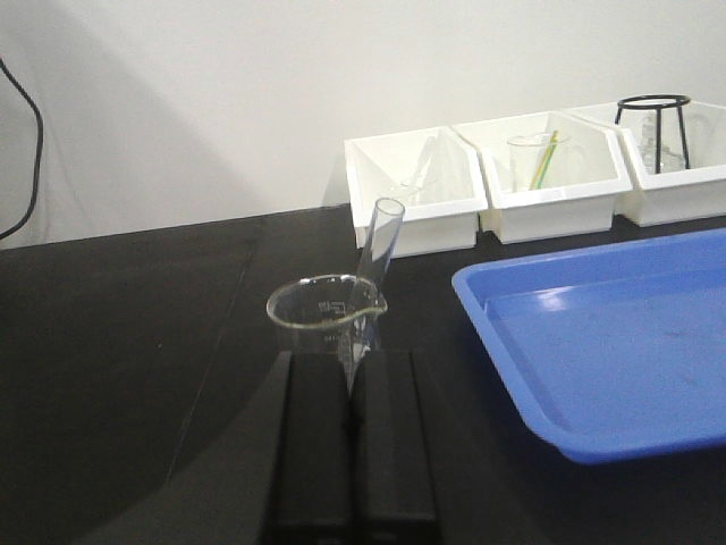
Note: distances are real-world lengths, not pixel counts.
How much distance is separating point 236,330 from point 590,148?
1.505ft

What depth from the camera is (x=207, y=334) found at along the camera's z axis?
554 millimetres

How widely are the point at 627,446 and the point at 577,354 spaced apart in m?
0.132

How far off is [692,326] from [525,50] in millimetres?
521

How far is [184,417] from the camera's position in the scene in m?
0.434

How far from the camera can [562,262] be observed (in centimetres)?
52.3

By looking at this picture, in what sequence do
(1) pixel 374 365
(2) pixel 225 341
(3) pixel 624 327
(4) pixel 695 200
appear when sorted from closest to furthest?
(1) pixel 374 365 < (3) pixel 624 327 < (2) pixel 225 341 < (4) pixel 695 200

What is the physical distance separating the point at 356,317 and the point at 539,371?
0.524 feet

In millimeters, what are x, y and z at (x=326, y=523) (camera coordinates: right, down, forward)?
(-3, 35, 72)

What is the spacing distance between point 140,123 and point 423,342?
1.989ft

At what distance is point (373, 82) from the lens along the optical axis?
839mm

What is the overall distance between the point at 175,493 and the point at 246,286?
0.586 m

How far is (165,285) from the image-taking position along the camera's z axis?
68.7 cm

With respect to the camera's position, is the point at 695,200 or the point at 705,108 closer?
the point at 695,200

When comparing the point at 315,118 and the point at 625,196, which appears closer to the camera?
the point at 625,196

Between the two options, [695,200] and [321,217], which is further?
[321,217]

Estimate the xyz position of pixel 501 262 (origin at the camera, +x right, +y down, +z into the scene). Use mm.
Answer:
(147, 12, 530)

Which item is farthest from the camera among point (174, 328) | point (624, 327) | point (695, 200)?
point (695, 200)

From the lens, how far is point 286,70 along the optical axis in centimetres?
83.4

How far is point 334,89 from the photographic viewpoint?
0.844 m

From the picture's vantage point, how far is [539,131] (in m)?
0.806

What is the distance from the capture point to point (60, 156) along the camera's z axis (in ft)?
2.877

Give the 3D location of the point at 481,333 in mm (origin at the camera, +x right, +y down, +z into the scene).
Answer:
(101, 63, 421)
